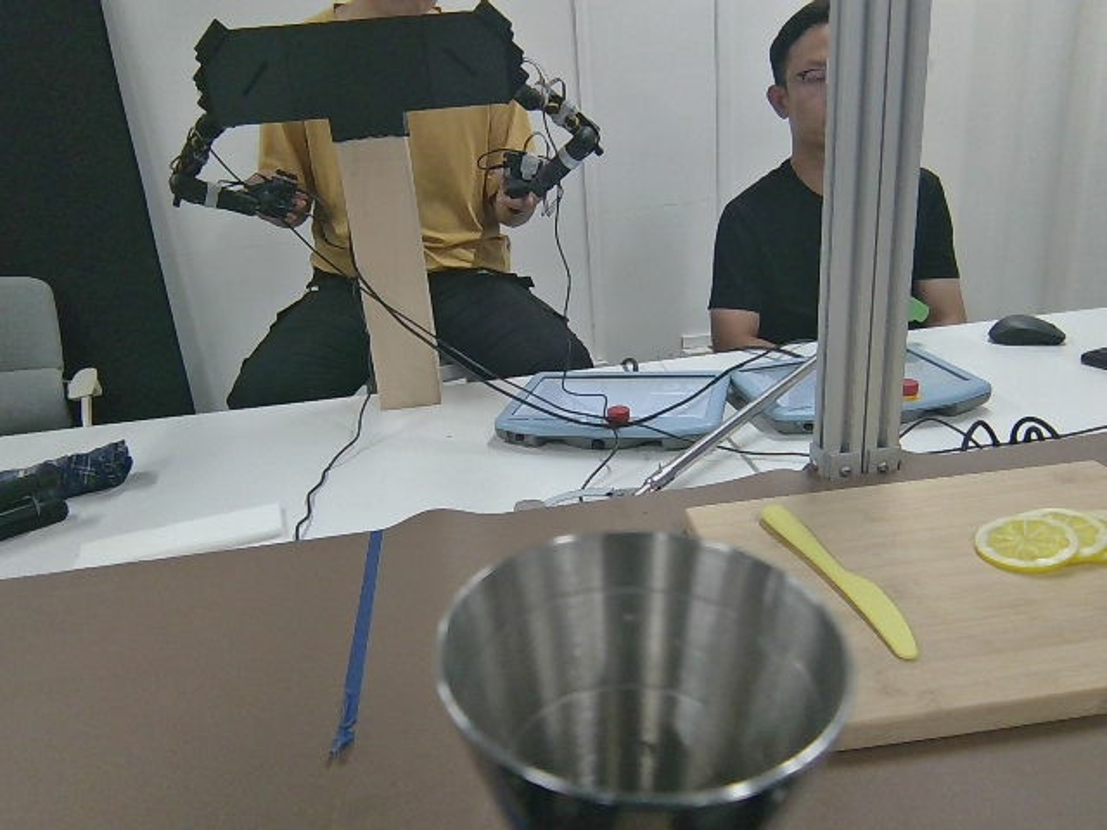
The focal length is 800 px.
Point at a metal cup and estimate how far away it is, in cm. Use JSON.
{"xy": [644, 682], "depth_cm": 21.8}
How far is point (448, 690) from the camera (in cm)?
17.5
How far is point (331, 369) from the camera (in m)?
1.425
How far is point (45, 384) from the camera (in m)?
2.075
